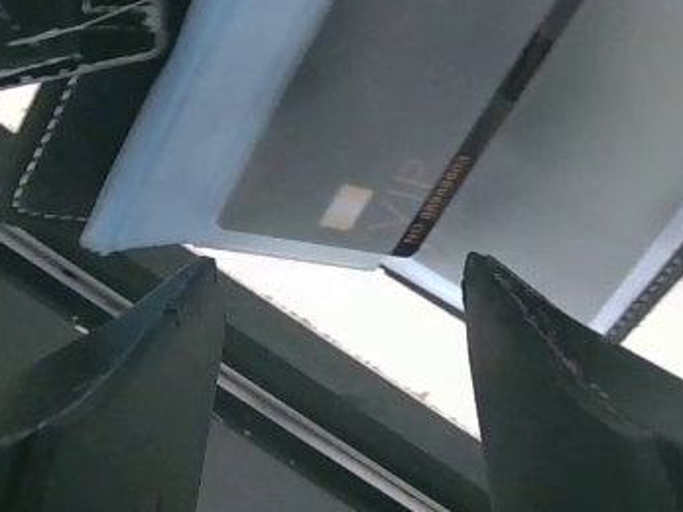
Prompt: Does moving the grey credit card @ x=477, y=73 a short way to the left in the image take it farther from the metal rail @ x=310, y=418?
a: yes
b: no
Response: b

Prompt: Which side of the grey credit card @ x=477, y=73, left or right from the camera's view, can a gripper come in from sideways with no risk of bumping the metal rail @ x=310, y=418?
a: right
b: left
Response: a

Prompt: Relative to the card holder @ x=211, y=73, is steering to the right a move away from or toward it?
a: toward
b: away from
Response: b

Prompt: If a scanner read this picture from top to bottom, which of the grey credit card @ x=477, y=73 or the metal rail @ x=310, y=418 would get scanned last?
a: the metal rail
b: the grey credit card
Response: a

